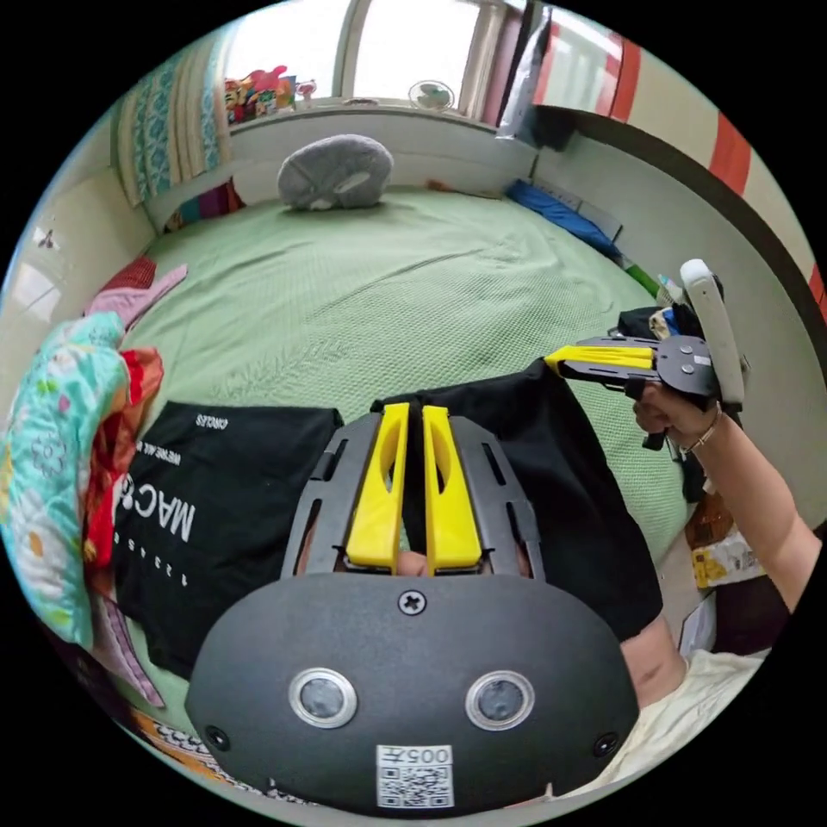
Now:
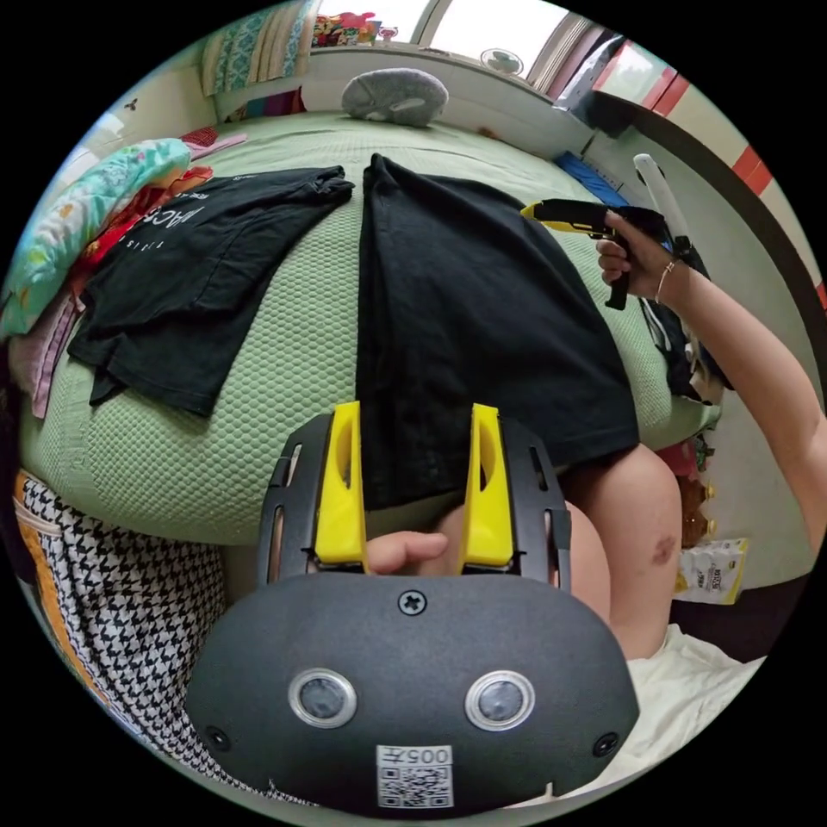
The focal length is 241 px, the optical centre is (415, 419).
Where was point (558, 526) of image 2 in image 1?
on the gripper
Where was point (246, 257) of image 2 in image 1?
hidden
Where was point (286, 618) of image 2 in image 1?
on the gripper
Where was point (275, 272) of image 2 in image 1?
hidden
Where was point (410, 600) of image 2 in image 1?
on the gripper
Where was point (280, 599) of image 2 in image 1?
on the gripper
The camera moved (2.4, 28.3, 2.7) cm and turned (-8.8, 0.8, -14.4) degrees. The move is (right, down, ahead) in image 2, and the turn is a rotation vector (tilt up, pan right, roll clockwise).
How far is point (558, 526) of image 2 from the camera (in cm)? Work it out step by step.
Same point in image 1: it moves with the camera, so can't triangulate
Depth ≈ 6.8 cm
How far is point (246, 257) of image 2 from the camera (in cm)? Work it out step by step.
Same point in image 1: hidden, so can't triangulate
Depth ≈ 15.8 cm
